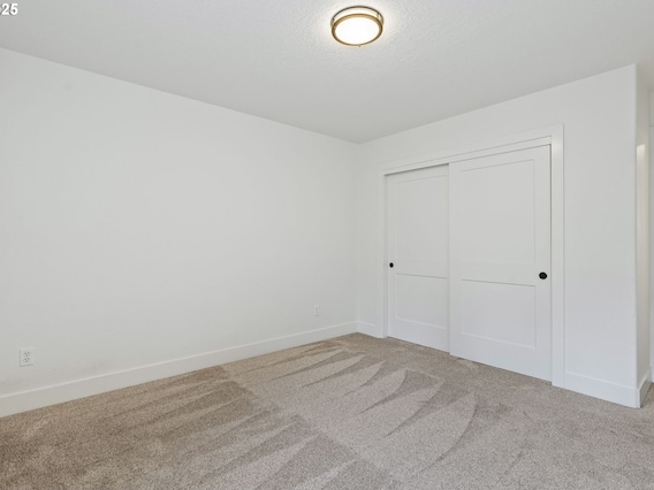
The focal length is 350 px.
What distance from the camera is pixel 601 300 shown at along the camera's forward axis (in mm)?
2639

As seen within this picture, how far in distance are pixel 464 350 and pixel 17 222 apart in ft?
12.7

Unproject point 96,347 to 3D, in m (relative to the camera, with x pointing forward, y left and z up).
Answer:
(2.80, 1.79, -0.80)

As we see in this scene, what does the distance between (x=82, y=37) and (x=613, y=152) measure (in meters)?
3.75

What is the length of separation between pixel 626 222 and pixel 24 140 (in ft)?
14.2

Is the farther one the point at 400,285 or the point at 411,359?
the point at 400,285

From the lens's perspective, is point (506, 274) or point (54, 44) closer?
point (54, 44)

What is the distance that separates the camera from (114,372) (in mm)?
2878

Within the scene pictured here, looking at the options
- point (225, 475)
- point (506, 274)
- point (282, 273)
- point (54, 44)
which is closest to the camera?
point (225, 475)

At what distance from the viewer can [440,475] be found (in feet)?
5.75

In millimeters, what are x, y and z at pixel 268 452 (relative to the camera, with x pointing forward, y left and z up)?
(1959, 318, -1145)

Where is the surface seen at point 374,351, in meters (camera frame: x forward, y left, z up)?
(3.80, -0.52, -1.14)

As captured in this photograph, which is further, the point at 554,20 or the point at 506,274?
the point at 506,274

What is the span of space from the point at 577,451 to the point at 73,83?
4130 millimetres

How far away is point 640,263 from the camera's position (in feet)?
8.54

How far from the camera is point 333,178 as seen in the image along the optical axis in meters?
4.44

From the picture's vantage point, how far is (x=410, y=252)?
4180 millimetres

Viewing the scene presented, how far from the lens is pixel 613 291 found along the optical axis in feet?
8.48

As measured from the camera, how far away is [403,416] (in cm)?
235

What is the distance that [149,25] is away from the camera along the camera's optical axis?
2.16 metres

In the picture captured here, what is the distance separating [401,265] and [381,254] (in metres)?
0.29

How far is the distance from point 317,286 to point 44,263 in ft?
8.44

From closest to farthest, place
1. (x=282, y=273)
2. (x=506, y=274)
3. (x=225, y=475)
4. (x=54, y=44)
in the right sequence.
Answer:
1. (x=225, y=475)
2. (x=54, y=44)
3. (x=506, y=274)
4. (x=282, y=273)
